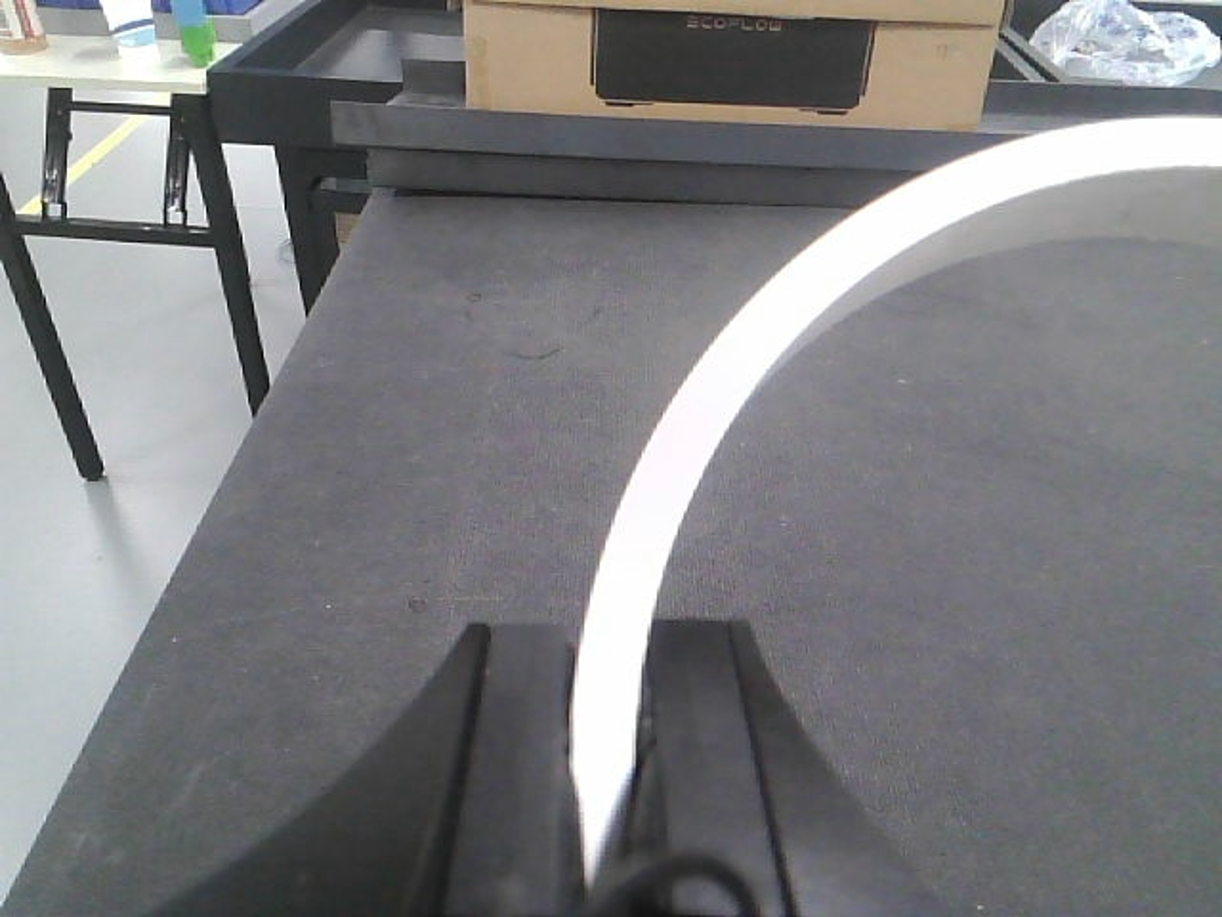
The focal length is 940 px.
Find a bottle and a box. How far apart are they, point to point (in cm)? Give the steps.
Bottle: pixel (193, 37), depth ≈ 120.7 cm
Box: pixel (783, 62), depth ≈ 83.4 cm
Offset in the image plane ≈ 69.2 cm
Depth offset = 120.7 - 83.4 = 37.3 cm
Total distance = √(offset in the image plane² + depth offset²) = √(69.2² + 37.3²) = 78.6 cm
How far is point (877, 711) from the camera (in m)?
0.421
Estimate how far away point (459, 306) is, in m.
0.719
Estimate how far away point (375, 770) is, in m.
0.082
